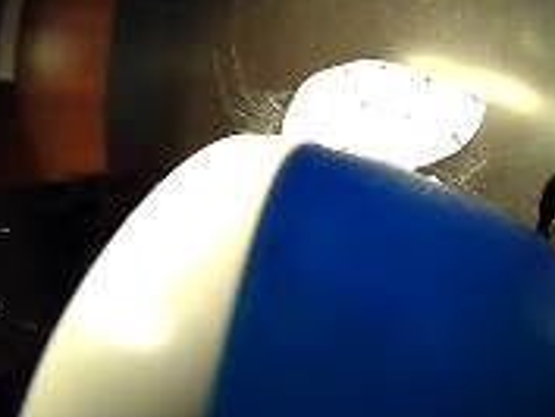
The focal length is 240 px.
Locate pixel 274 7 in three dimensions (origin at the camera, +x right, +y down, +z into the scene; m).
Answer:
(-0.006, -0.363, 0.357)

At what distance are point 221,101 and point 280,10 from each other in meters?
0.24

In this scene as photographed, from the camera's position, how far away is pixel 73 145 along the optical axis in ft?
2.15

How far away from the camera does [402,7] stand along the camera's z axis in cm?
22.2

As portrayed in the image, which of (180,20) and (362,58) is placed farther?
(180,20)

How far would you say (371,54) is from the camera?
26.9 cm

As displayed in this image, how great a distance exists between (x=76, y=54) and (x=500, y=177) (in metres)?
1.02

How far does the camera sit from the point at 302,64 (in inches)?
13.65

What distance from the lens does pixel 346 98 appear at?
304 millimetres

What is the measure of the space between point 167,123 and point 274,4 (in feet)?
1.76

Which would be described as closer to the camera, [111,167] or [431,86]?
[431,86]

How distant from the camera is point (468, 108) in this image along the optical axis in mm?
205

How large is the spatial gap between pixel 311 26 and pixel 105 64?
0.69 metres

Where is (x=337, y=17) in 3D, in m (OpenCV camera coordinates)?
(0.086, -0.277, 0.286)

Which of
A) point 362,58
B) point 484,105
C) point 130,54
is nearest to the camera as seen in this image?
point 484,105

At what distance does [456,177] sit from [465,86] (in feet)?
0.34

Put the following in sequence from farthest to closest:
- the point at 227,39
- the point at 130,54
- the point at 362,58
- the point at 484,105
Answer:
the point at 130,54 > the point at 227,39 > the point at 362,58 > the point at 484,105

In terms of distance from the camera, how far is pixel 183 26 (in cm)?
59.0

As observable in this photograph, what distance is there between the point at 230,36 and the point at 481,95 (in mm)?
486

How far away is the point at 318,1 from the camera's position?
0.30 m

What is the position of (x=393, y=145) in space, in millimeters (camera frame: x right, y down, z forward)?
(142, -77, 274)

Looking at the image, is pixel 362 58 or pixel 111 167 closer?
pixel 362 58

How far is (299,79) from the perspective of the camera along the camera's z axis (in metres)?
0.36
